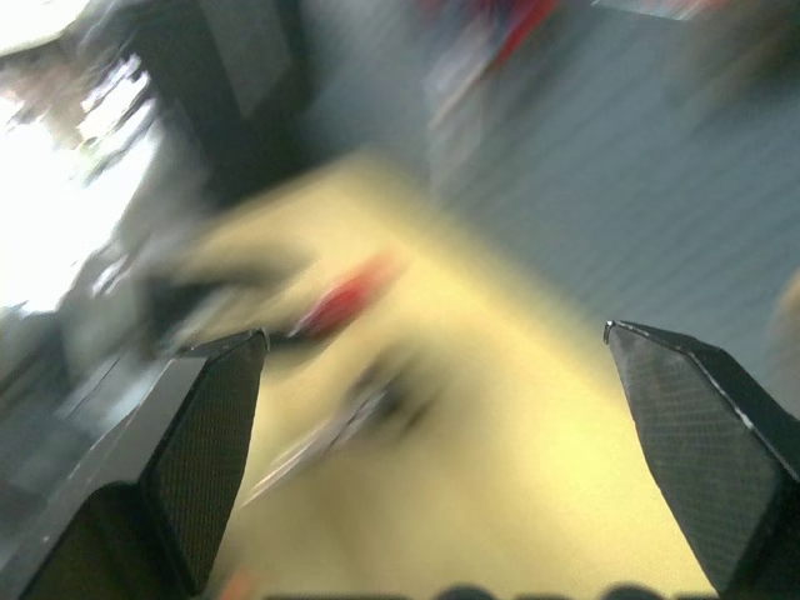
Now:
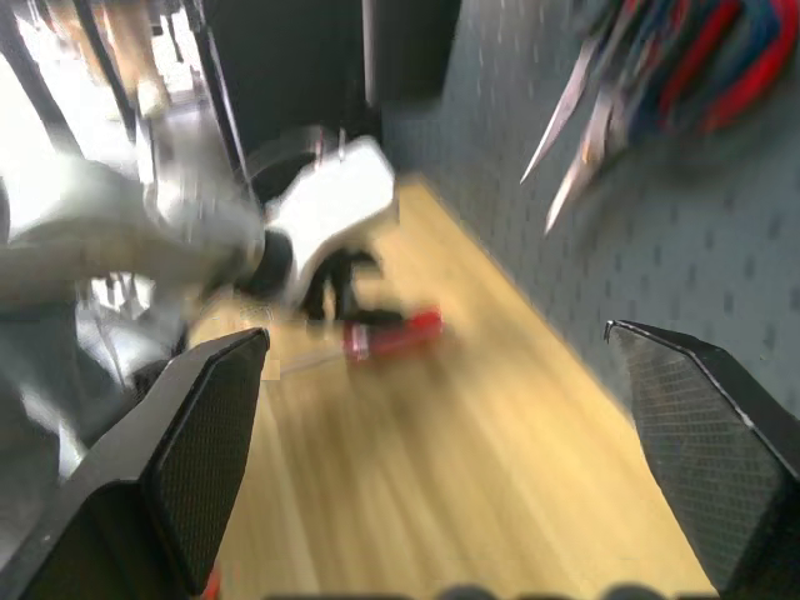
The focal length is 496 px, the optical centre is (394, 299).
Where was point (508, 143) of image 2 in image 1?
[414, 131]
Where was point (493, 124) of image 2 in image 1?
[398, 118]
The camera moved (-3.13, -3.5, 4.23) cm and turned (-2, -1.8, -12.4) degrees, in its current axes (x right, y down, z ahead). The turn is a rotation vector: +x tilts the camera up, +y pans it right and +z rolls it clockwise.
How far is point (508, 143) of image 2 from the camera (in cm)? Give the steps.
In image 1: (414, 131)
Lens distortion: small
Corrected for the turn = (414, 131) rotated by (2, 1.8, 12.4) degrees = (468, 121)
Parallax in x = 468 - 508 = -40 px
Pixels from centre = 468 - 394 = 74 px
Depth = (focal length · move right - pixels from centre · move ahead) / parallax = (496 · (-3.13) - 74 · 4.23) / (-40) = (-1552.48 - 313.02) / (-40) = -1865.5 / (-40) = 46.6 cm
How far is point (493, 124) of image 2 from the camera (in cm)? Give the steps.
In image 1: (398, 118)
Lens distortion: small
Corrected for the turn = (398, 118) rotated by (2, 1.8, 12.4) degrees = (455, 105)
Parallax in x = 455 - 493 = -38 px
Pixels from centre = 455 - 394 = 61 px
Depth = (focal length · move right - pixels from centre · move ahead) / parallax = (496 · (-3.13) - 61 · 4.23) / (-38) = (-1552.48 - 258.03) / (-38) = -1810.51 / (-38) = 47.6 cm
